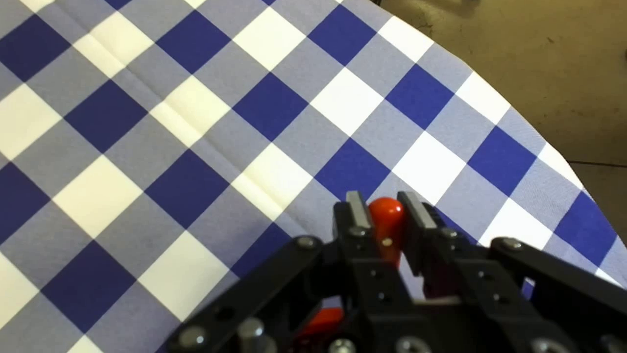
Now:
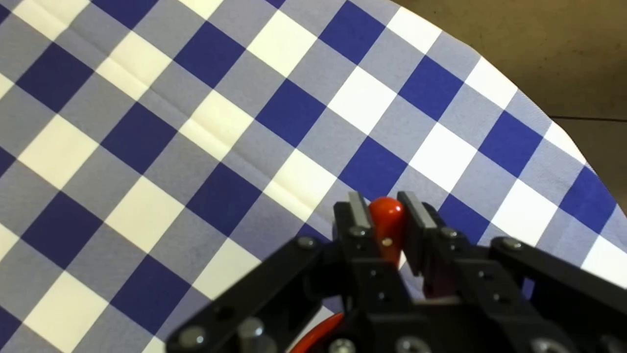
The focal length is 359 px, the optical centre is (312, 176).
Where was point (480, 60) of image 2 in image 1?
[472, 73]
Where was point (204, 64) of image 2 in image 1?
[187, 50]
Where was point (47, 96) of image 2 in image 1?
[18, 65]
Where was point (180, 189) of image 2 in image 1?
[141, 173]
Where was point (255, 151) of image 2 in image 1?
[228, 141]
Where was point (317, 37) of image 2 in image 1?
[306, 36]
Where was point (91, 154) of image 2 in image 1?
[52, 127]
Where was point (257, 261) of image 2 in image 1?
[217, 258]
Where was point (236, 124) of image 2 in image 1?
[211, 112]
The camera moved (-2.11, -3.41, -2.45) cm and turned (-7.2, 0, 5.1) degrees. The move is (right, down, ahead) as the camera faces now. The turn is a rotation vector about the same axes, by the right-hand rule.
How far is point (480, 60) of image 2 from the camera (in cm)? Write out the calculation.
In image 1: (472, 73)
Lens distortion: small
Corrected for the turn = (472, 73) rotated by (7.2, 0, -5.1) degrees = (467, 7)
Shift in y = 7 - 60 = -53 px
Pixels from centre = 7 - 176 = -169 px
Depth = (focal length * move down - pixels from centre * move ahead) / shift = (359 * (-3.41) - (-169) * (-2.45)) / (-53) = (-1224.19 - 414.05) / (-53) = -1638.24 / (-53) = 30.9 cm
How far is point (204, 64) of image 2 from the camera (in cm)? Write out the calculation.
In image 1: (187, 50)
Lens distortion: small
Corrected for the turn = (187, 50) rotated by (7.2, 0, -5.1) degrees = (167, 9)
Shift in y = 9 - 64 = -55 px
Pixels from centre = 9 - 176 = -167 px
Depth = (focal length * move down - pixels from centre * move ahead) / shift = (359 * (-3.41) - (-167) * (-2.45)) / (-55) = (-1224.19 - 409.15) / (-55) = -1633.34 / (-55) = 29.7 cm
